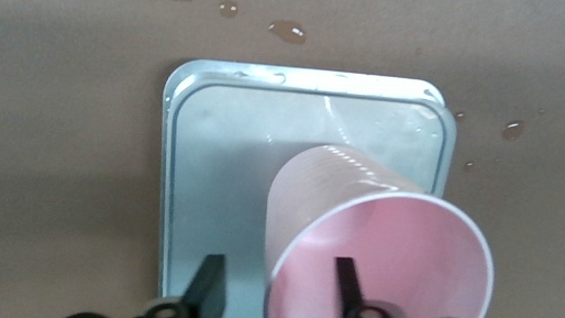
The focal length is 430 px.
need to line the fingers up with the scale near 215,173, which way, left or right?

left

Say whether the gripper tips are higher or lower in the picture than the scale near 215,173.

Lower.

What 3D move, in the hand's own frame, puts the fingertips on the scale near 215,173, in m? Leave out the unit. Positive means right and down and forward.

-0.032, -0.040, +0.042

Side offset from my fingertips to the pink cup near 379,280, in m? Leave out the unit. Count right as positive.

+0.045

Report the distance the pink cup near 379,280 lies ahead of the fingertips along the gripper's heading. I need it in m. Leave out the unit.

0.037

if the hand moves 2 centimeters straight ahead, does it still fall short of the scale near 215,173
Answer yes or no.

Yes.

